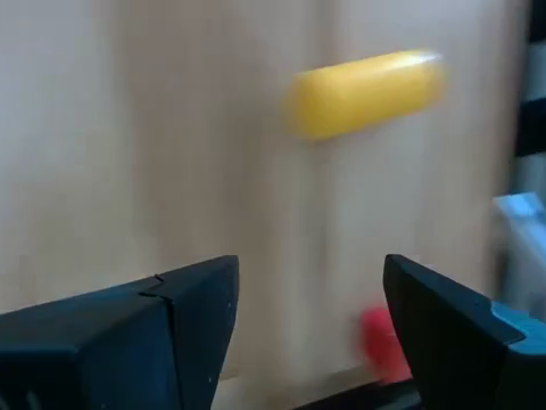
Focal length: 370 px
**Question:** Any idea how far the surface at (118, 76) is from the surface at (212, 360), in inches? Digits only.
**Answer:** 4.5

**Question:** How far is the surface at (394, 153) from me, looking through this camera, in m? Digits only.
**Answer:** 0.200

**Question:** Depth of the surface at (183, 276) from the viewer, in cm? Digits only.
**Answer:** 8.7

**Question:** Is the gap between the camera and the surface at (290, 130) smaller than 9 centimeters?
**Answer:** No.

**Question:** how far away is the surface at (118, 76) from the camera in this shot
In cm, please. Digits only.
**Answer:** 14.3

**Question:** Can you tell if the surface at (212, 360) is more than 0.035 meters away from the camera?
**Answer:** Yes.

